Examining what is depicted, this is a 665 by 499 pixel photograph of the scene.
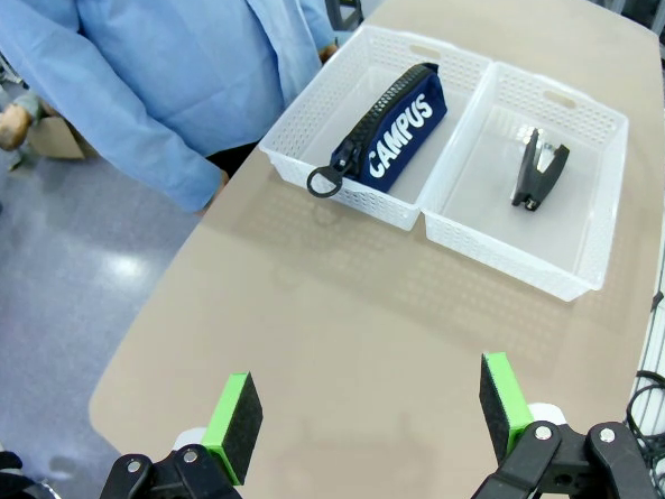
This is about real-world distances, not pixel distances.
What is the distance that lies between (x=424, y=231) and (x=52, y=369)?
1.776m

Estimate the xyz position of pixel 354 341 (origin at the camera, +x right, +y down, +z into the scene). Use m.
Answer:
(0.025, 0.102, 0.446)

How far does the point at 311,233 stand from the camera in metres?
0.512

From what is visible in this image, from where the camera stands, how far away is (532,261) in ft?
1.274

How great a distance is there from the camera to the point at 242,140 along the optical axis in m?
0.678

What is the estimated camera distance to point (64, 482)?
4.104 feet

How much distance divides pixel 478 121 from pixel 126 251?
5.357ft

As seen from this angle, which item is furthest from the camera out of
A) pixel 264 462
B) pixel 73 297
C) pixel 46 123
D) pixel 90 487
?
pixel 46 123

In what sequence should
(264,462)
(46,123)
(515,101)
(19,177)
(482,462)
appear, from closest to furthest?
(482,462) < (264,462) < (515,101) < (46,123) < (19,177)

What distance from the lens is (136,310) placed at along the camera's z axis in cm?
154.9

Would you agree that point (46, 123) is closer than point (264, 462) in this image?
No

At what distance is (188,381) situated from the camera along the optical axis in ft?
1.468

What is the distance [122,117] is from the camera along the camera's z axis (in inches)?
18.39

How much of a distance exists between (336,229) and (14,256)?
220.6cm

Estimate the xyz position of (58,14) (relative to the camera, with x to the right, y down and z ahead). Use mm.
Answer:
(-330, -286, 351)

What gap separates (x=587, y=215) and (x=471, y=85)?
0.261 meters

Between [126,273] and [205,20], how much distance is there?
1.432 metres

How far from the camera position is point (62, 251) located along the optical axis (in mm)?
1743

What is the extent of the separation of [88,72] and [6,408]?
190.2 centimetres

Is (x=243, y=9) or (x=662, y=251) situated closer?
(x=243, y=9)

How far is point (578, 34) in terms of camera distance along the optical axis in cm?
64.5

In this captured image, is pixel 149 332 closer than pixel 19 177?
Yes

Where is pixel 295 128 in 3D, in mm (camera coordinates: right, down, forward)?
(-50, -164, 534)
